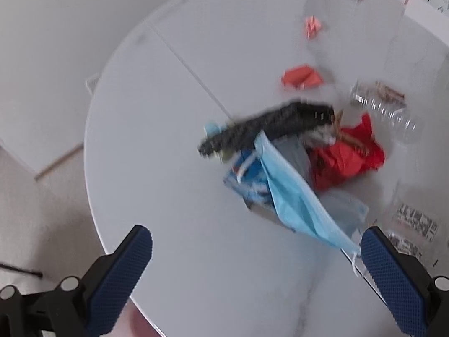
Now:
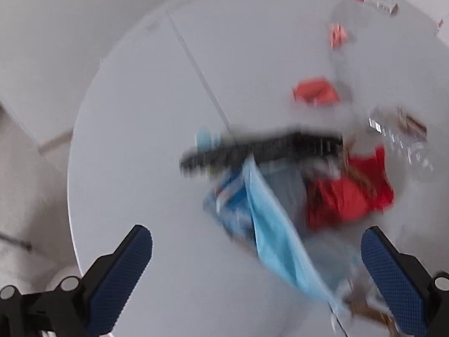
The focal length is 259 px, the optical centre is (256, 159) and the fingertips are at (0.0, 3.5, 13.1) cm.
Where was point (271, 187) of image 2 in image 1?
[281, 154]
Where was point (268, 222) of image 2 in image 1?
[283, 184]
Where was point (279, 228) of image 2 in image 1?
[293, 189]
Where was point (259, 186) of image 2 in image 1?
[272, 153]
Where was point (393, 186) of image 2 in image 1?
[382, 147]
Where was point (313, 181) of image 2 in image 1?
[313, 148]
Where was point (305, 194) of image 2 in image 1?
[309, 160]
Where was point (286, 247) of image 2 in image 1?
[302, 205]
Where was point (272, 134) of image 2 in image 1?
[278, 106]
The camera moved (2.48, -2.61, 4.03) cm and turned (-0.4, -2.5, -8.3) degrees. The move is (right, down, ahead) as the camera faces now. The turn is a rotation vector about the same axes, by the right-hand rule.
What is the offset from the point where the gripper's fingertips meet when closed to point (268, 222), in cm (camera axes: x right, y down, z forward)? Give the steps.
Same point in image 1: (283, 184)
Lens distortion: small
With the camera's turn undone = (283, 184) rotated by (0.4, 2.5, 8.3) degrees = (291, 187)
Disparity in y = 187 - 222 = -35 px
Pixels from centre = 187 - 159 = 28 px
Depth = (focal length * move down - pixels from centre * move ahead) / disparity = (259 * (-2.61) - 28 * 4.03) / (-35) = (-675.99 - 112.84) / (-35) = -788.83 / (-35) = 22.5 cm
Right of the camera = (x - centre x) * depth / focal length = (268 - 256) * 22.5 / 259 = 1.0 cm
Down from the camera = (y - centre y) * depth / focal length = (222 - 159) * 22.5 / 259 = 5.5 cm
From the fingertips = (right, down, depth) - fingertips = (1.0, 5.5, 22.5) - (0.0, 3.5, 13.1) = (1.0, 2.0, 9.4) cm
If I closed now, would that point be between the fingertips? no
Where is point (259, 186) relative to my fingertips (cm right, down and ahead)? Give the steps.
Same point in image 1: (272, 153)
Lens distortion: small
With the camera's turn undone = (272, 153) rotated by (0.4, 2.5, 8.3) degrees = (284, 154)
Disparity in y = 154 - 186 = -32 px
Pixels from centre = 154 - 159 = -5 px
Depth = (focal length * move down - pixels from centre * move ahead) / disparity = (259 * (-2.61) - (-5) * 4.03) / (-32) = (-675.99 - (-20.15)) / (-32) = -655.84 / (-32) = 20.5 cm
Right of the camera = (x - centre x) * depth / focal length = (259 - 256) * 20.5 / 259 = 0.2 cm
Down from the camera = (y - centre y) * depth / focal length = (186 - 159) * 20.5 / 259 = 2.1 cm
From the fingertips = (right, down, depth) - fingertips = (0.2, 2.1, 20.5) - (0.0, 3.5, 13.1) = (0.2, -1.4, 7.4) cm
If I closed now, would that point be between the fingertips? no
